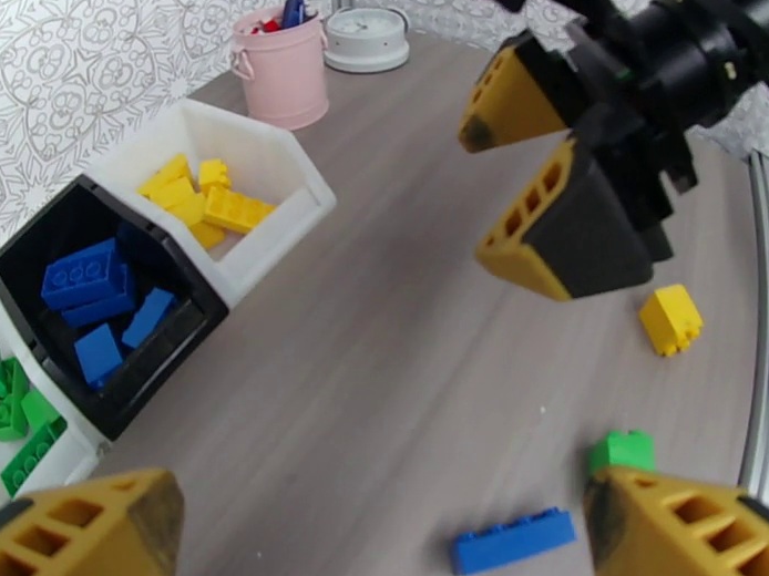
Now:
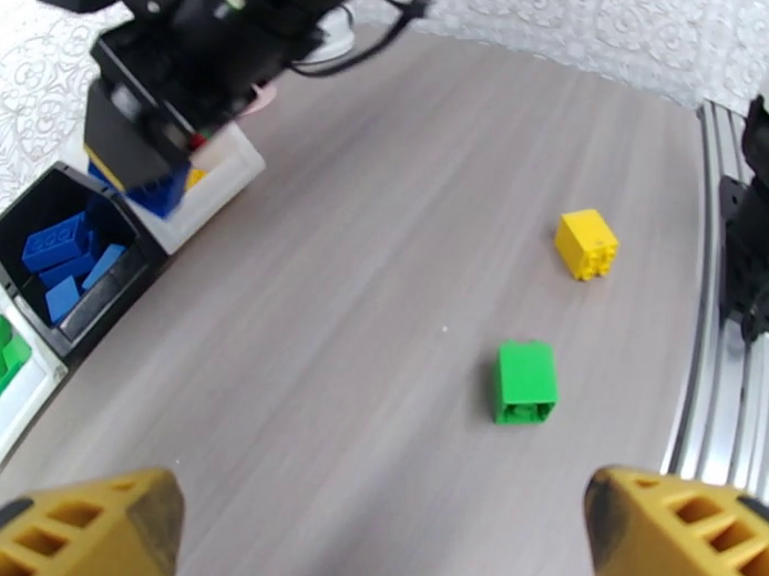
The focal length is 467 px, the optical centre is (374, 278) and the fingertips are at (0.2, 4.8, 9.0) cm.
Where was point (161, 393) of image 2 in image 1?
[229, 475]
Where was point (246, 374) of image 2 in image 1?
[332, 460]
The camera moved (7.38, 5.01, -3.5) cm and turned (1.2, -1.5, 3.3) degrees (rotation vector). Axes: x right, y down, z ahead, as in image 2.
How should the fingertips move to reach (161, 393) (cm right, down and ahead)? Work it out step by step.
Same point in image 1: (229, 475)
Lens distortion: too large to triangulate
Depth: about 28.9 cm
Right of the camera: about -14.8 cm
Down from the camera: about 8.0 cm
Offset = (right, down, depth) - fingertips = (-14.8, 8.0, 28.9) - (0.2, 4.8, 9.0) = (-15.0, 3.2, 19.9) cm
Would the fingertips close on that exact spot? no
